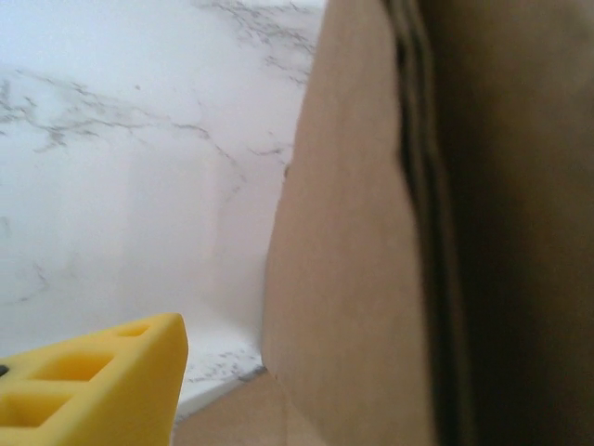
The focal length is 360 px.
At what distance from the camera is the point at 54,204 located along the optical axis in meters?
0.166

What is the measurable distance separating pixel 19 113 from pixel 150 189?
0.235 ft

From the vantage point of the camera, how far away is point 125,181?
0.174 meters

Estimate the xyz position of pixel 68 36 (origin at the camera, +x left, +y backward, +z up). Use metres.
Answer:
(0.117, -0.185, 0.095)

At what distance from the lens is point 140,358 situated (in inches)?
2.77

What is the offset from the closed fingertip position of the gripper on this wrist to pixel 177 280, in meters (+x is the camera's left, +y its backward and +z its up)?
(0.056, -0.074, 0.002)

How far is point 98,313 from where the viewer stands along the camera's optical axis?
0.160 metres

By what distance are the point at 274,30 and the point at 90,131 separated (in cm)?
11.4

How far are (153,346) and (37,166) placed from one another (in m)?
0.140

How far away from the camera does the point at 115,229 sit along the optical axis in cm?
16.9

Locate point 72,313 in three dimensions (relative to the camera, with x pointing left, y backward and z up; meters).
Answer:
(0.098, -0.158, -0.040)

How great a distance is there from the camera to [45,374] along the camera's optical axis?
6.5cm

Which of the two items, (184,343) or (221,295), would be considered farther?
(221,295)

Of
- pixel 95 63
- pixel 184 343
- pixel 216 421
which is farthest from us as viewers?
pixel 95 63

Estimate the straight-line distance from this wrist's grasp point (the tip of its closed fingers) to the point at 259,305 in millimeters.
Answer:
81

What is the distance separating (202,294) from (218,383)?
4.0 centimetres

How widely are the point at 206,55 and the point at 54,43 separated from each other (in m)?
0.075

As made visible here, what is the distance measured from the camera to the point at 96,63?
0.605ft

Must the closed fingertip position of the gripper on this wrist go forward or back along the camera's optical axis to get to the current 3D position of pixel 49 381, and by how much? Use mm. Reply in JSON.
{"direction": "back", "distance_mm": 35}

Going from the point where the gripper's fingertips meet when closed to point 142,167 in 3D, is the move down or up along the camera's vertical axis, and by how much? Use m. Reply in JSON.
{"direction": "up", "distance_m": 0.056}

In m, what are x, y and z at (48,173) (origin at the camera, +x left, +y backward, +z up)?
(0.116, -0.169, 0.023)

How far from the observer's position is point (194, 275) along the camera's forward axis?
17.1cm

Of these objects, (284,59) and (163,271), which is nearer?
(163,271)

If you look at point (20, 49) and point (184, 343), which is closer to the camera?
point (184, 343)

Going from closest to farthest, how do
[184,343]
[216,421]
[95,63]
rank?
[184,343] → [216,421] → [95,63]

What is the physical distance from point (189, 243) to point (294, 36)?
0.133 metres

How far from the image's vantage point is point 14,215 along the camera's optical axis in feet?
0.532
